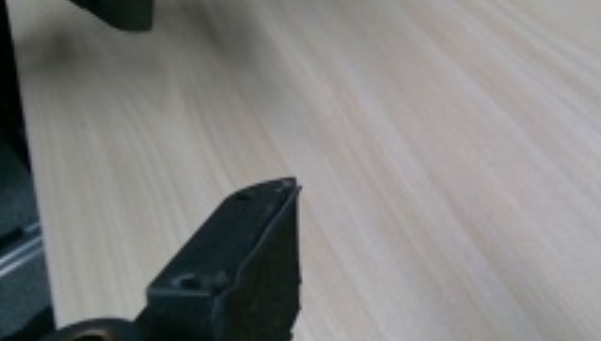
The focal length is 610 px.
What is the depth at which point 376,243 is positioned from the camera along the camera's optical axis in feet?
0.711

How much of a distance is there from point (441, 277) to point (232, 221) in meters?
0.126

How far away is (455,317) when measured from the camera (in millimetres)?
188

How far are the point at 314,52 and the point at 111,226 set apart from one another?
11.8 centimetres

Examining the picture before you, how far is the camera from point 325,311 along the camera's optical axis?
0.211m

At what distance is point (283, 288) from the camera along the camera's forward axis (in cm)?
9.2

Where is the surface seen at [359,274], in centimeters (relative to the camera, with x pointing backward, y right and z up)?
(-21.3, 2.1, -3.6)

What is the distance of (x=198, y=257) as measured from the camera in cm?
7.9

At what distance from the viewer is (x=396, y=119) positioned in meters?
0.246

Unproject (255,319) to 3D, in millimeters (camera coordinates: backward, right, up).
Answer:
(-81, -5, -19)

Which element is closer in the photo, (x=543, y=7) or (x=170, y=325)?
(x=170, y=325)

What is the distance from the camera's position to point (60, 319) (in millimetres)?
258

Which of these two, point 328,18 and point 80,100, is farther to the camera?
point 80,100

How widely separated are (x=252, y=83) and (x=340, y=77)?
45mm

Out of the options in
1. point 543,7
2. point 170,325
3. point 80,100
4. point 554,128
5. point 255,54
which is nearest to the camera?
point 170,325

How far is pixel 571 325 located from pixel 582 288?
1.2 centimetres

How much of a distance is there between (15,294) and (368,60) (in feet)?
4.157

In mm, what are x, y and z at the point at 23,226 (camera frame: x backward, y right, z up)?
(-1407, -569, -120)

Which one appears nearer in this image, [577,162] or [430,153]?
[577,162]

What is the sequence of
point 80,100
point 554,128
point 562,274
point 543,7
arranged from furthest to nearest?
point 80,100, point 543,7, point 554,128, point 562,274

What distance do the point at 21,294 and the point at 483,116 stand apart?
1305mm

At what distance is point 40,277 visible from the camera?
1.345 m

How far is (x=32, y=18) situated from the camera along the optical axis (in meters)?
0.423
